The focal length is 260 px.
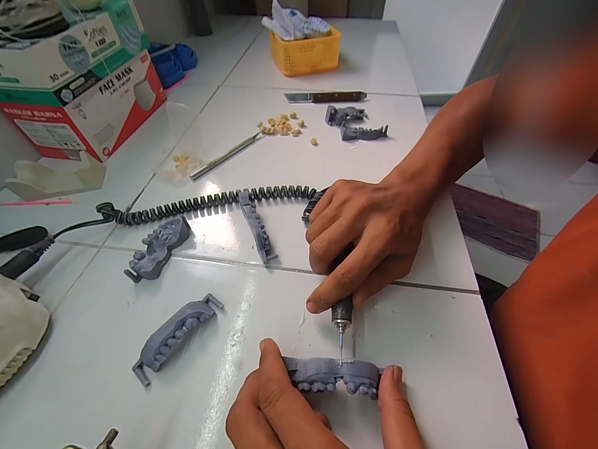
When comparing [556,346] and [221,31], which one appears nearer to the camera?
[556,346]

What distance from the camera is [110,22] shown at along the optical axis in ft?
1.13

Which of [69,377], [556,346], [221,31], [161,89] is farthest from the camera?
[221,31]

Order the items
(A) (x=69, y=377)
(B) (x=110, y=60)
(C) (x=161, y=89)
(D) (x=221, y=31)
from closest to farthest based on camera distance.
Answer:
(A) (x=69, y=377), (B) (x=110, y=60), (C) (x=161, y=89), (D) (x=221, y=31)

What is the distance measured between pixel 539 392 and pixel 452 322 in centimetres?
10.9

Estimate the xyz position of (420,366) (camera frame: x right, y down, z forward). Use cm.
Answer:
(10.1, 11.8, 21.5)

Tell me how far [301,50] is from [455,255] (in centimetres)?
48.7

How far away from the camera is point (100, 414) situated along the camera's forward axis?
198 millimetres

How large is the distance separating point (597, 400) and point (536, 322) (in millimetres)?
75

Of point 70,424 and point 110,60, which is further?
point 110,60

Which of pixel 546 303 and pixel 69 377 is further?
pixel 546 303

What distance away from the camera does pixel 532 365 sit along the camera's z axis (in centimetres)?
25.6

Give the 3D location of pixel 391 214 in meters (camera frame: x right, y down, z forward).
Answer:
(0.080, -0.008, 0.223)

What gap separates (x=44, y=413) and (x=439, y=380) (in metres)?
0.31

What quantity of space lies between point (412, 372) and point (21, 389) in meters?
0.32

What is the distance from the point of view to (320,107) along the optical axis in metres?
0.48

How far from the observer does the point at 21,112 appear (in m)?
0.33

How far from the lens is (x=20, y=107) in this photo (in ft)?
1.04

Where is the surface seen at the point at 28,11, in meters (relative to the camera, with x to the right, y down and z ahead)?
(-0.285, -0.224, 0.273)

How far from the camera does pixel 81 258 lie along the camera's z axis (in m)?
0.28

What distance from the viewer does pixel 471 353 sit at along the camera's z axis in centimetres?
22.3

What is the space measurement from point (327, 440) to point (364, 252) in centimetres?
12.1

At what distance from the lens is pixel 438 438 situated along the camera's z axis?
185mm
